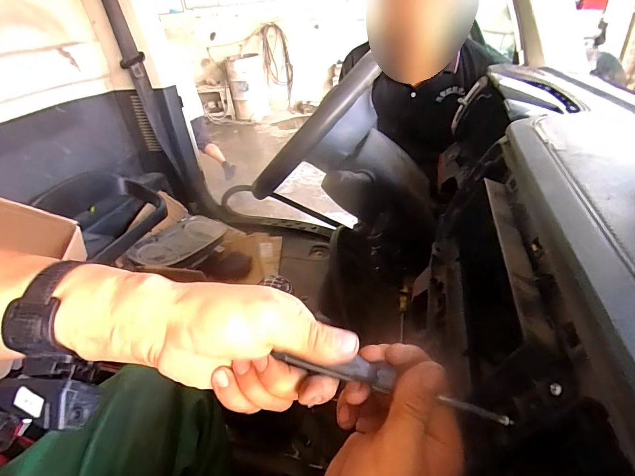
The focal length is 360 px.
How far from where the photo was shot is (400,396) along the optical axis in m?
0.223

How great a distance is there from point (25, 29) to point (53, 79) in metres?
0.128

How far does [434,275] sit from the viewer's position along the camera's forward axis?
46.3 cm

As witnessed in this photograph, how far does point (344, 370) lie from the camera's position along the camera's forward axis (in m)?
0.231

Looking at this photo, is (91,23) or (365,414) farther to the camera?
(91,23)

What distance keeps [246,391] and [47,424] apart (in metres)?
0.126

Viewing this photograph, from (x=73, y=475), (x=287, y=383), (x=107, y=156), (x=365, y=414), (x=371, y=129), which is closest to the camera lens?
(x=287, y=383)

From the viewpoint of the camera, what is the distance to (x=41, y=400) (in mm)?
235

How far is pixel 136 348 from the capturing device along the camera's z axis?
0.762 ft

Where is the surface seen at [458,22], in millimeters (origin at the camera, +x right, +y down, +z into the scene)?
(533, -816, 1361)

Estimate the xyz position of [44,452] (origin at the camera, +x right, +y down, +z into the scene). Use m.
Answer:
(-0.288, 0.226, 0.379)

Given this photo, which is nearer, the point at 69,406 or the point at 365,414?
the point at 69,406

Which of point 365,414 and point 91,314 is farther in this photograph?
point 365,414

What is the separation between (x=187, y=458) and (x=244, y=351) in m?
0.250

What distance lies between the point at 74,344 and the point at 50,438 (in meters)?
0.239

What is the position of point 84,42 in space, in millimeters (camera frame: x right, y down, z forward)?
(-604, -509, 935)

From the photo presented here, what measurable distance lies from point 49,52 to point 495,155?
106.6 cm

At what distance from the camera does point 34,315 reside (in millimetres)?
232

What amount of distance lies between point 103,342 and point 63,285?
0.047 m

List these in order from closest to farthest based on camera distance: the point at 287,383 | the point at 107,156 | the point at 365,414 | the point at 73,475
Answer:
1. the point at 287,383
2. the point at 365,414
3. the point at 73,475
4. the point at 107,156

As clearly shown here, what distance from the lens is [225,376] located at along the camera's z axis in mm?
236

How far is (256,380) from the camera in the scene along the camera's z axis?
0.765 feet

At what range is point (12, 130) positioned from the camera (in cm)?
84.3
